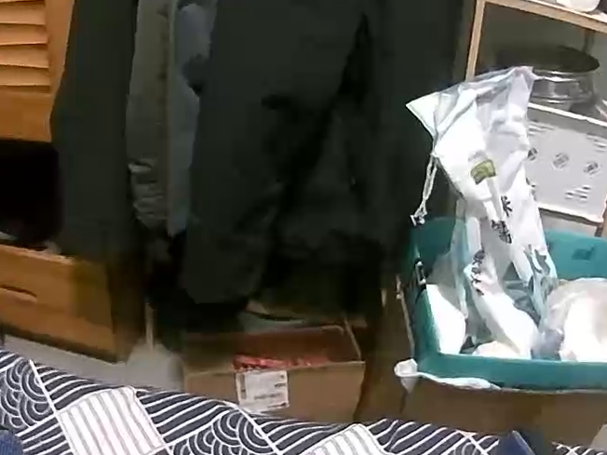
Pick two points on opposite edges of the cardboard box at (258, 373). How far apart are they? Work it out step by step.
Real size ≈ 27.1 cm
Endpoints: (183, 373), (363, 373)
Size in pixels = 363 - 183 = 180 px
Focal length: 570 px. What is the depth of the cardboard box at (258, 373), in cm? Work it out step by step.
Depth = focal length × real size / size in pixels = 570 × 27.1 / 180 = 85.8 cm
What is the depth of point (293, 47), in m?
0.560
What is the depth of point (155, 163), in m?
0.666
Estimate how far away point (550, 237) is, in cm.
79.1
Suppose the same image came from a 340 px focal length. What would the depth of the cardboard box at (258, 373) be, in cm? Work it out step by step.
Depth = focal length × real size / size in pixels = 340 × 27.1 / 180 = 51.2 cm
